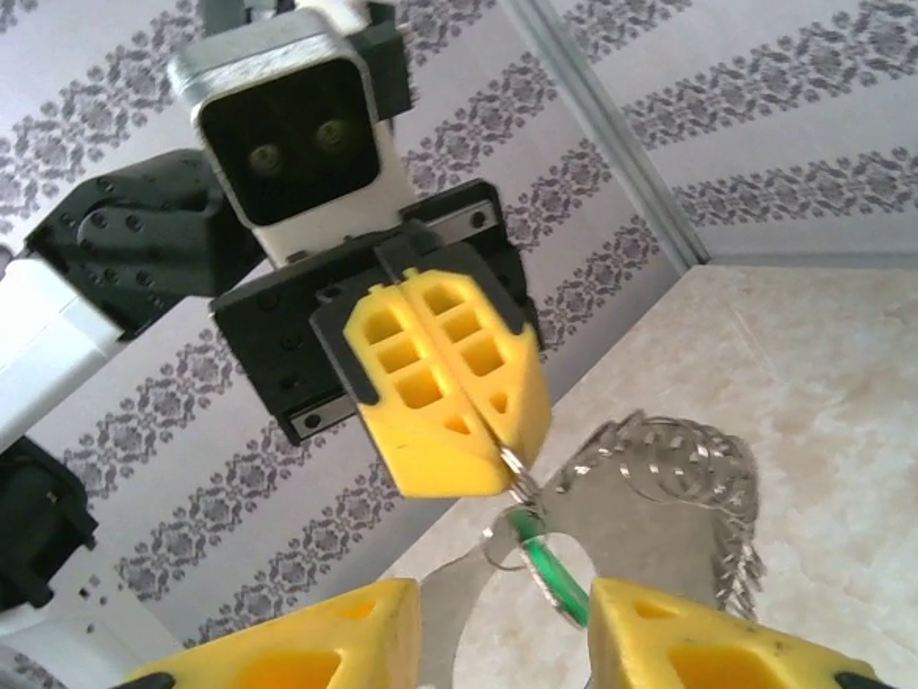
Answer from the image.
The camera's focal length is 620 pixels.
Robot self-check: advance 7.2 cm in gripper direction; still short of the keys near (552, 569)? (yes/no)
no

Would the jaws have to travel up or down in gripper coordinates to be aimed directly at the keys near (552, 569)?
down

